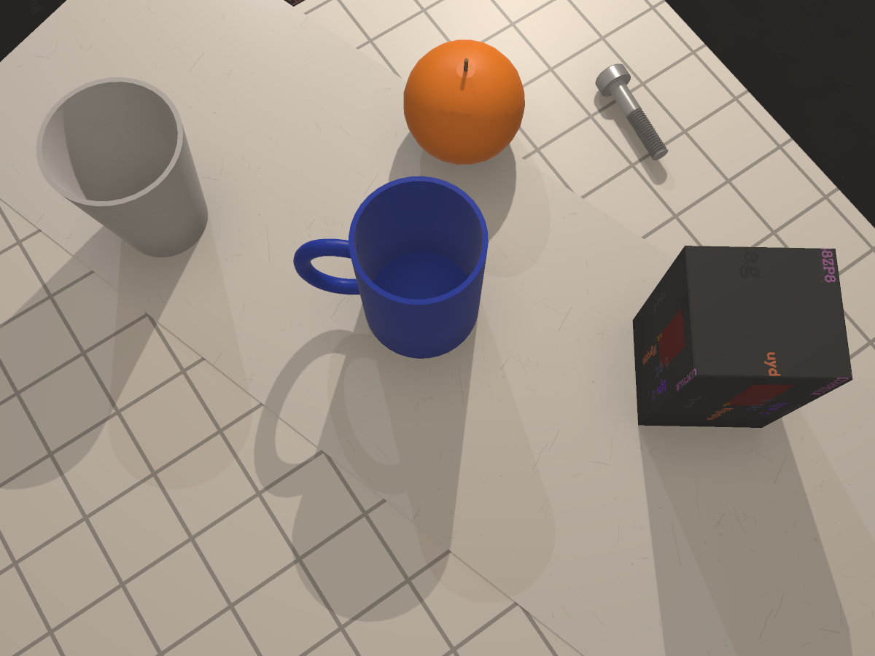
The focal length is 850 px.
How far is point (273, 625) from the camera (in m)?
0.49
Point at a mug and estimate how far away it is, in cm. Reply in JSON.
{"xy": [410, 261], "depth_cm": 55.6}
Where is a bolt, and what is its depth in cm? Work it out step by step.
Pixel: (630, 107)
Opposite edges: (605, 68), (662, 157)
Apparent size = √((662 − 605)² + (157 − 68)²) = 106 px
Actual size ≈ 7.4 cm
Depth = focal length × actual size / apparent size = 850 × 7.4 / 106 = 59.3 cm
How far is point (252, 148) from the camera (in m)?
0.59
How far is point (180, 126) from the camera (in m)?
0.48
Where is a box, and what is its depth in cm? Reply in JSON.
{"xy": [740, 337], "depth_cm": 41.7}
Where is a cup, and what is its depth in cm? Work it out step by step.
Pixel: (122, 159)
Opposite edges: (56, 103), (207, 212)
Apparent size = √((207 − 56)² + (212 − 103)²) = 186 px
Actual size ≈ 10.9 cm
Depth = focal length × actual size / apparent size = 850 × 10.9 / 186 = 49.8 cm
